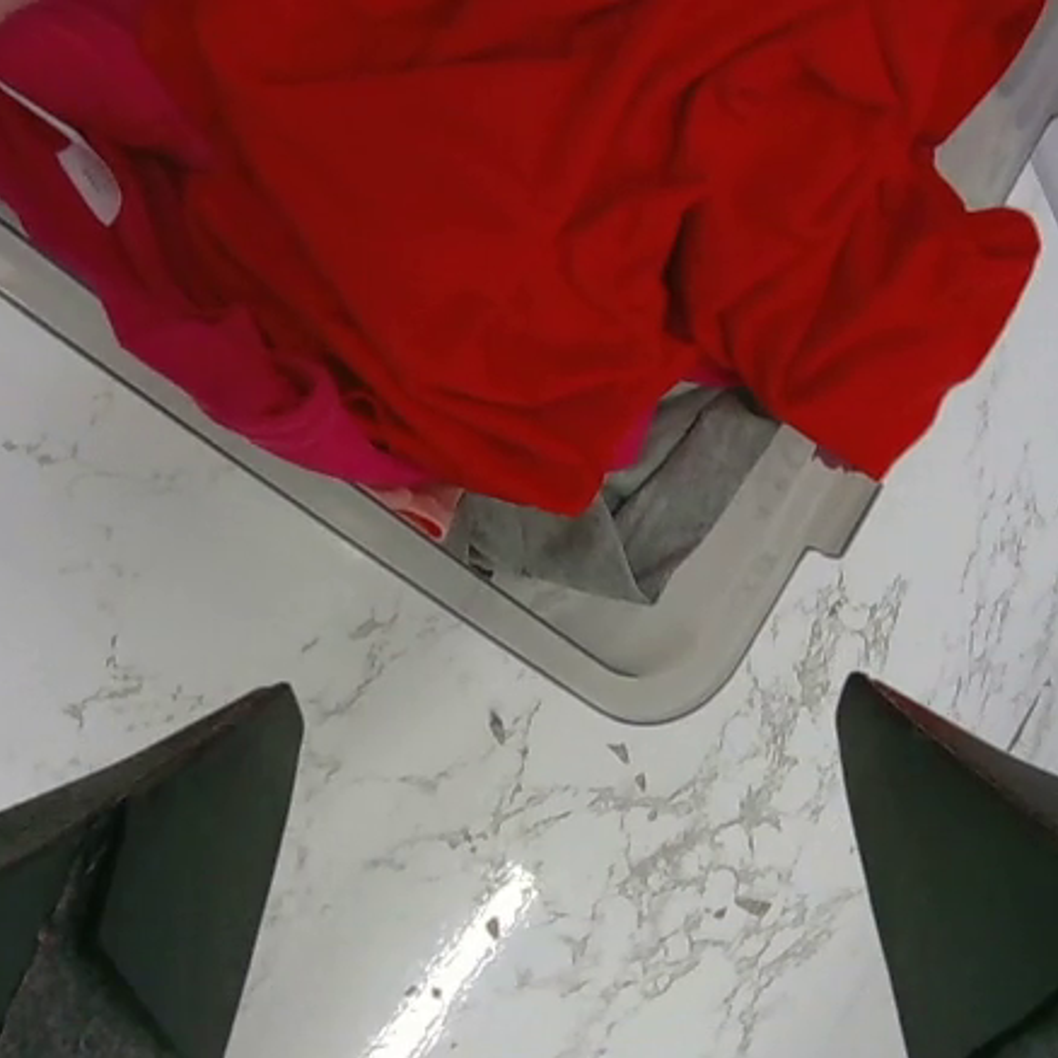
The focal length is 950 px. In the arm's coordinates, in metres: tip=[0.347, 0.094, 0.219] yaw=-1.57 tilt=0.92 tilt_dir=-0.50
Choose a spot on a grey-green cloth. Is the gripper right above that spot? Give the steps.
Grey-green cloth: pixel (621, 549)
Spot straight below the gripper: (250, 585)
Error right in the image ≈ 0.117 m
Error up in the image ≈ 0.010 m
Image right, in the arm's axes = (cos(yaw), sin(yaw)) = (cos(-1.57), sin(-1.57)) = (0.001, -1.000)
Image up, in the arm's axes = (-sin(yaw), cos(yaw)) = (1.000, 0.001)
Move = error right × image right + error up × image up = 0.117 × (0.001, -1.000) + 0.010 × (1.000, 0.001) = (0.010, -0.117) m
Goal = tip + move = (0.347, 0.094) + (0.010, -0.117) = (0.357, -0.023) m
Length of the move = √(0.010² + (-0.117)²) = 0.117 m
Lined up (within 0.02 m)? 0.117 ≥ 0.02, so no
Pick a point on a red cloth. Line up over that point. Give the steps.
Red cloth: pixel (547, 204)
Spot straight below the gripper: (250, 585)
Error right in the image ≈ 0.062 m
Error up in the image ≈ 0.111 m
Image right, in the arm's axes = (cos(yaw), sin(yaw)) = (cos(-1.57), sin(-1.57)) = (0.001, -1.000)
Image up, in the arm's axes = (-sin(yaw), cos(yaw)) = (1.000, 0.001)
Move = error right × image right + error up × image up = 0.062 × (0.001, -1.000) + 0.111 × (1.000, 0.001) = (0.111, -0.062) m
Goal = tip + move = (0.347, 0.094) + (0.111, -0.062) = (0.458, 0.032) m
Length of the move = √(0.111² + (-0.062)²) = 0.127 m
Lined up before moving (within 0.02 m)? 0.127 ≥ 0.02, so no
